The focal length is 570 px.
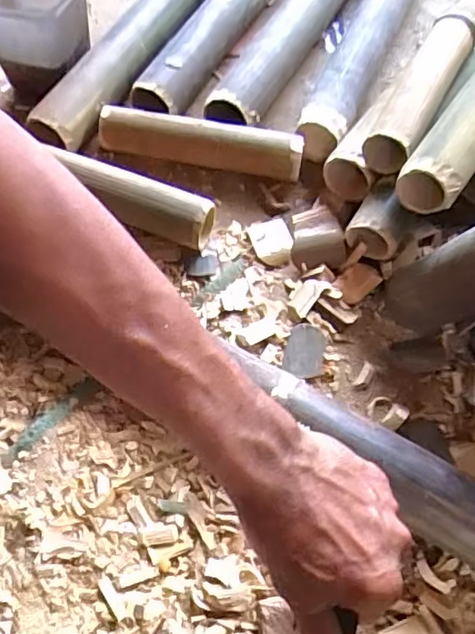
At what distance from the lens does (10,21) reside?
0.608m

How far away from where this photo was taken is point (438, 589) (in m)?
0.467

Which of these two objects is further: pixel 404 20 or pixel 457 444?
pixel 404 20

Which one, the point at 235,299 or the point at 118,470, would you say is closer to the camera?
the point at 118,470

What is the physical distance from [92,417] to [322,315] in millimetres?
248

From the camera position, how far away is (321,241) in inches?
24.17

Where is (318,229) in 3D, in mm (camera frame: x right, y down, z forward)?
(87, -94, 622)

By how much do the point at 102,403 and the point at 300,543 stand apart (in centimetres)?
27.7

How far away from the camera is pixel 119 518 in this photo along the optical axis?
48.6 cm

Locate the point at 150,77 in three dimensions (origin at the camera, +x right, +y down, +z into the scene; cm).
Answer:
(-10.4, -28.3, 68.2)

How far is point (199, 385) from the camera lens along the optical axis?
29.8 cm

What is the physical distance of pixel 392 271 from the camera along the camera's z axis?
596mm

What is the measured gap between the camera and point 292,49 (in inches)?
28.35

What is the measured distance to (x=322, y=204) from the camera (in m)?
0.640

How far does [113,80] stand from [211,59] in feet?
0.437

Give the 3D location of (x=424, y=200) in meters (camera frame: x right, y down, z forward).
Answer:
(0.176, -0.109, 0.547)

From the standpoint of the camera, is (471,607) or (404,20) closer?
(471,607)

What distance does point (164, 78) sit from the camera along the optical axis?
0.662m

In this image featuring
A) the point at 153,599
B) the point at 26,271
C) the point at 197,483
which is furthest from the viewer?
the point at 197,483

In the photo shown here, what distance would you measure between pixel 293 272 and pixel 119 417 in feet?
0.776

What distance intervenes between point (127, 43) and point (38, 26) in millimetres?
119

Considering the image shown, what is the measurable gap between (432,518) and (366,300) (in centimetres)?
22.8

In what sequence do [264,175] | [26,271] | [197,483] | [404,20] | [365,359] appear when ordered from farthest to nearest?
[404,20] > [264,175] > [365,359] > [197,483] > [26,271]
